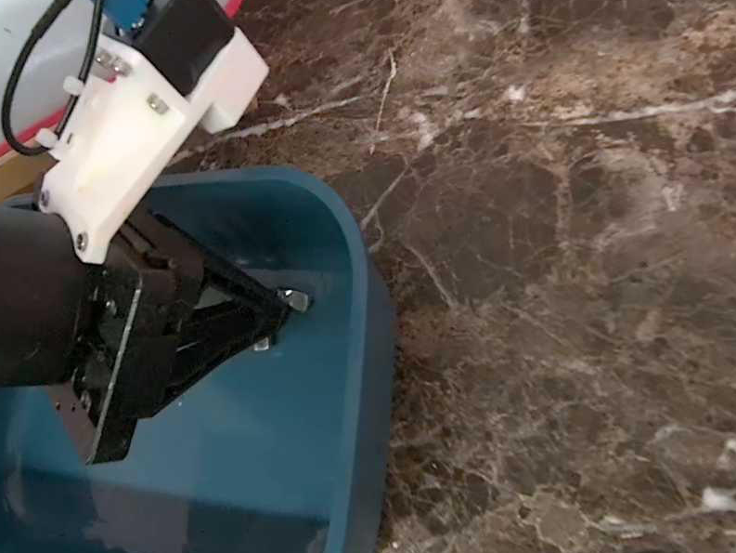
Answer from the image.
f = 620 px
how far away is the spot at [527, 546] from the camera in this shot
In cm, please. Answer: 23.6
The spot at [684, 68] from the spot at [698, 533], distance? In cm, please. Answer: 16.2
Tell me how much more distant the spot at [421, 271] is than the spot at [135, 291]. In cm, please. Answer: 9.5
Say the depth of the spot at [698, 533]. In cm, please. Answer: 22.1
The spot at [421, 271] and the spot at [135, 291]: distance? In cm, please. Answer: 13.4
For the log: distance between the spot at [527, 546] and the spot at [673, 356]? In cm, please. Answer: 8.2
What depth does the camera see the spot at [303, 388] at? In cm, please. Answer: 28.1
